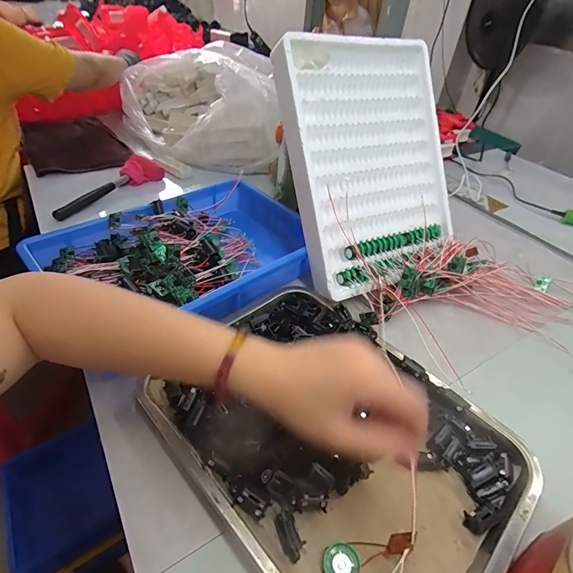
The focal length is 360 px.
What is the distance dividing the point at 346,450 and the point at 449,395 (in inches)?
7.58

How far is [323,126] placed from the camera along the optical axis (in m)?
0.490

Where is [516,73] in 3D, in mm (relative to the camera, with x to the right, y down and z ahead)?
(1408, -1308, 2202)

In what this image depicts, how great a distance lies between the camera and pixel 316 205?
481 mm

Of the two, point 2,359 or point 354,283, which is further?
point 354,283

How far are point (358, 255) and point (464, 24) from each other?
7.810 ft

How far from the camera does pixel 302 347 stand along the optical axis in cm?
28.1

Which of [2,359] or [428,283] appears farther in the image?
[428,283]

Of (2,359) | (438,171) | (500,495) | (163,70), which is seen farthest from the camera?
(163,70)

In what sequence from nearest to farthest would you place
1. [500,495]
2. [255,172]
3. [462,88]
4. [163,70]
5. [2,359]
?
[2,359] → [500,495] → [255,172] → [163,70] → [462,88]

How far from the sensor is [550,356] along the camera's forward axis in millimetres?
474

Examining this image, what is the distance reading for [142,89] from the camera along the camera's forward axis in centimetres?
104.8

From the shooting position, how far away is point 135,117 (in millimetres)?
935

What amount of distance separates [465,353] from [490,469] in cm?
16.1

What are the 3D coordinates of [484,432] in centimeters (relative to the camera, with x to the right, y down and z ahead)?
(20.2, 14.9, 36.5)

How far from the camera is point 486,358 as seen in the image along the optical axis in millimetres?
469

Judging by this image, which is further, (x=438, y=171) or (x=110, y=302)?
(x=438, y=171)

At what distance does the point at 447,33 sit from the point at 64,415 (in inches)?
106.95

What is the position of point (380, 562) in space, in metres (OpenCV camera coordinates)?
(0.076, 0.221, 0.288)

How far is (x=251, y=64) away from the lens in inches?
36.57

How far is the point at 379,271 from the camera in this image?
519 millimetres

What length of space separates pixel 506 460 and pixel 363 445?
0.195m

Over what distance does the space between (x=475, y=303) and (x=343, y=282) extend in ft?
0.660
